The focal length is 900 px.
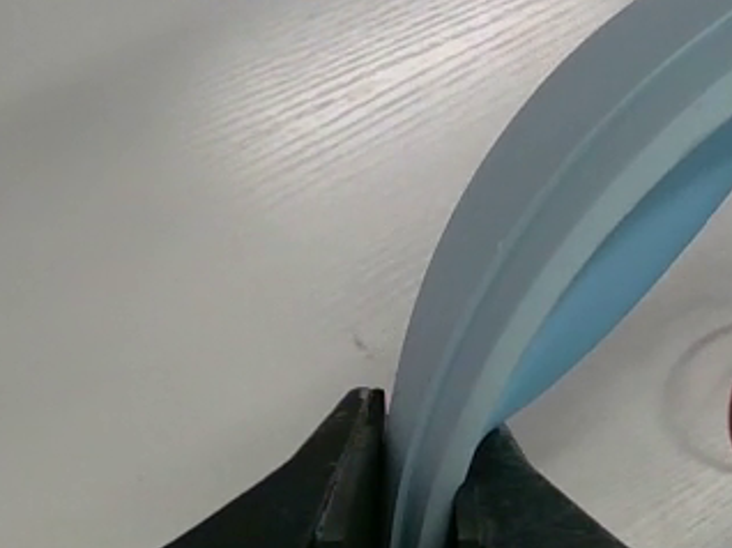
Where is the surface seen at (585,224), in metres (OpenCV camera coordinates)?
(0.023, -0.005, 0.092)

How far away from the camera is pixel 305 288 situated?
0.36 m

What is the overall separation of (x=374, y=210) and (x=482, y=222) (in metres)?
0.27

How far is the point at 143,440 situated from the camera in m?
0.35

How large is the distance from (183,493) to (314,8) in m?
0.20

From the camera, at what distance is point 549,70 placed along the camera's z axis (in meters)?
0.38

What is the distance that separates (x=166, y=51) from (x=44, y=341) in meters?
0.12

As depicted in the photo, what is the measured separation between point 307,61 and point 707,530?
0.840 ft

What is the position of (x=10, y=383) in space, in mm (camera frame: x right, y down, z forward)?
(-133, 41, 351)

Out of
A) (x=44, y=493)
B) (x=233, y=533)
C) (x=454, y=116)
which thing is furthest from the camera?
(x=454, y=116)

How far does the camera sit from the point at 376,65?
0.38 m

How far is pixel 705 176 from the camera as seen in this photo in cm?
10.5

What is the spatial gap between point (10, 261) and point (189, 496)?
0.11 m

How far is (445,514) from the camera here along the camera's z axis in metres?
0.10

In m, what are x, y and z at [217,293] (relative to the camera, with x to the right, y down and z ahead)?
(-0.057, 0.008, 0.360)

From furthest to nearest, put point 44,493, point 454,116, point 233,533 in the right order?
point 454,116, point 44,493, point 233,533

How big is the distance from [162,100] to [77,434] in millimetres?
133

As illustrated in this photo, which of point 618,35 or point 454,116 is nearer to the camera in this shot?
point 618,35

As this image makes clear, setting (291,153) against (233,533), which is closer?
(233,533)

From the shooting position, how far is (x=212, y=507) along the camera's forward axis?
0.35 m

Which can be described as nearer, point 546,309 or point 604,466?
point 546,309

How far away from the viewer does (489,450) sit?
0.363 feet

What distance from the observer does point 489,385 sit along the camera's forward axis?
96 mm
